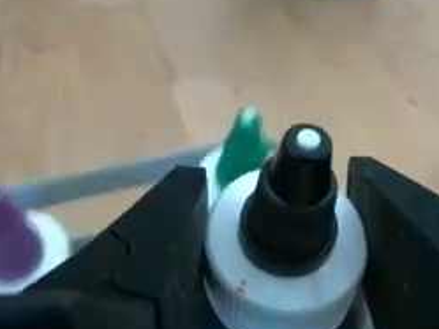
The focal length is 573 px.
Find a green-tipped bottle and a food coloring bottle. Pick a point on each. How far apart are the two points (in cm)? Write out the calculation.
Green-tipped bottle: pixel (242, 140), depth ≈ 14.3 cm
Food coloring bottle: pixel (286, 224), depth ≈ 8.3 cm
Offset across the image ≈ 0.8 cm
Depth offset = 14.3 - 8.3 = 6.0 cm
Distance = √(offset across the image² + depth offset²) = √(0.8² + 6.0²) = 6.1 cm
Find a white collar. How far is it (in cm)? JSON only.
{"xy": [277, 278], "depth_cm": 8.7}
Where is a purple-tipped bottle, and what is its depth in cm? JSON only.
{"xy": [0, 236], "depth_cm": 12.5}
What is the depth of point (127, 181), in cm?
18.4
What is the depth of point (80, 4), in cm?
39.6
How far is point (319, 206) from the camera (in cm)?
8.3
